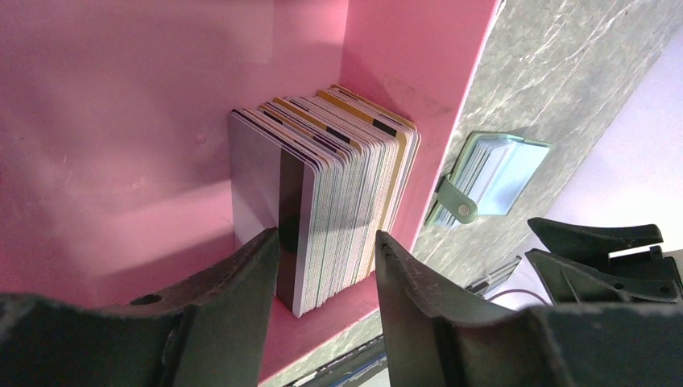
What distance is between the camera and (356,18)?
0.501 ft

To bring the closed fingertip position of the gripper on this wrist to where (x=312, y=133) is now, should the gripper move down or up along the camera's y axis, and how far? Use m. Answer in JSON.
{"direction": "up", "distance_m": 0.041}

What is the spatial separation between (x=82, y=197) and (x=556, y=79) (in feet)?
1.380

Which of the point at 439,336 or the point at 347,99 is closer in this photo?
the point at 439,336

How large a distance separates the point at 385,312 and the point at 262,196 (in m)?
0.068

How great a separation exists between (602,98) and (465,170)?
37.0cm

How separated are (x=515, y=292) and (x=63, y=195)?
0.956 m

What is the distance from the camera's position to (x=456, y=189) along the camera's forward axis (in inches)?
11.84

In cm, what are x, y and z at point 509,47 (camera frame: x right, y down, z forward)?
(13.2, -11.5, 26.9)

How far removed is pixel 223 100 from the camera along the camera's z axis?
0.457 ft

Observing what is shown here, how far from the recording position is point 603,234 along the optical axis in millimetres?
376

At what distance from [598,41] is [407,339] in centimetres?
45.1

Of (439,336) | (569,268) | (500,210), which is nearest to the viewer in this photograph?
(439,336)

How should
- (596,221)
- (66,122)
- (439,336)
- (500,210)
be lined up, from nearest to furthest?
(439,336), (66,122), (500,210), (596,221)

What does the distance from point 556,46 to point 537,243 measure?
2.184ft

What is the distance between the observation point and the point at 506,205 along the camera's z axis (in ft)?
1.376

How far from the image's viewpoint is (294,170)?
0.405ft

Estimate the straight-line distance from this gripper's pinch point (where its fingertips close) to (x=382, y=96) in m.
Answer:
0.066

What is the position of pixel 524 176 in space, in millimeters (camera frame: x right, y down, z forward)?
(212, -22, 398)

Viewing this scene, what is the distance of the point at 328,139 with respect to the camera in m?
0.130

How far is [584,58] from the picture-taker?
1.251ft

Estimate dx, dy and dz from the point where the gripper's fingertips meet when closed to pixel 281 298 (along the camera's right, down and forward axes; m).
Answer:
(-0.022, 0.032, 0.017)

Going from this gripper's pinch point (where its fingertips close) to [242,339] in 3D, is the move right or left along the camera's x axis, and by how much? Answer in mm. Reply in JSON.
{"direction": "left", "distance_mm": 20}

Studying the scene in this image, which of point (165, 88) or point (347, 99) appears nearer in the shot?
point (165, 88)

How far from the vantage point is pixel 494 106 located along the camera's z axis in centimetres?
30.9

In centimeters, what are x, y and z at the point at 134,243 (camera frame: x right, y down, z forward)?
(-8.9, 2.1, 14.9)

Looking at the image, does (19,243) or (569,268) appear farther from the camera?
(569,268)
